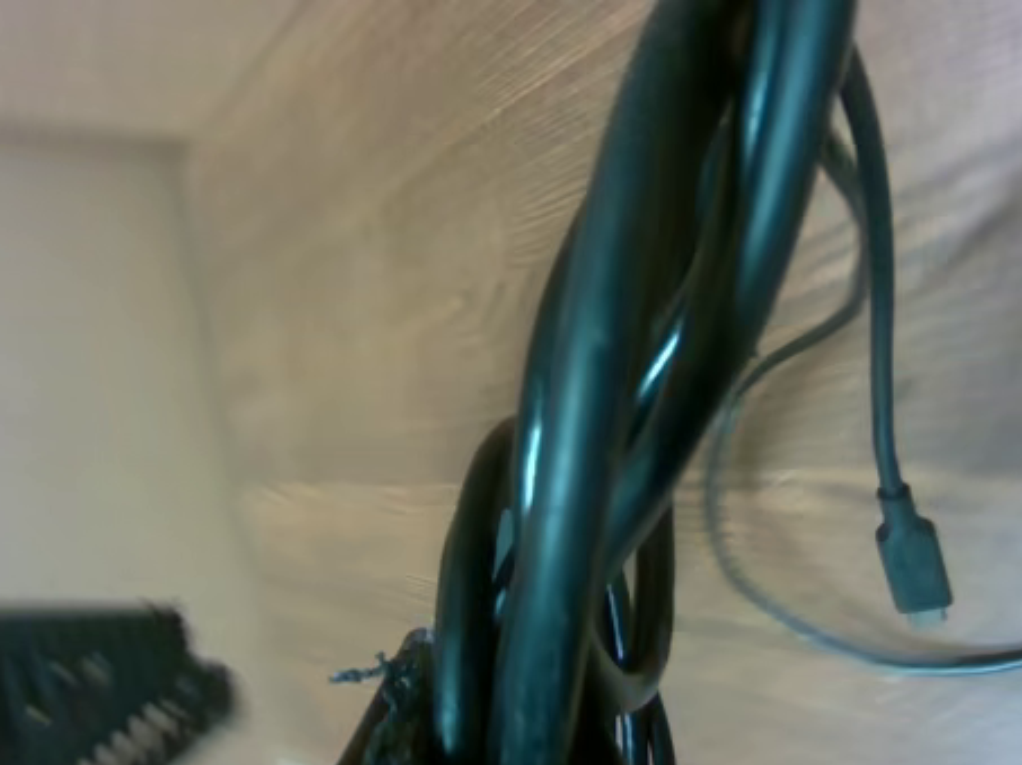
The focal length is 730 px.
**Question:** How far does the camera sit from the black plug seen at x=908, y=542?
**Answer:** The distance from the camera to the black plug seen at x=908, y=542 is 10.8 in.

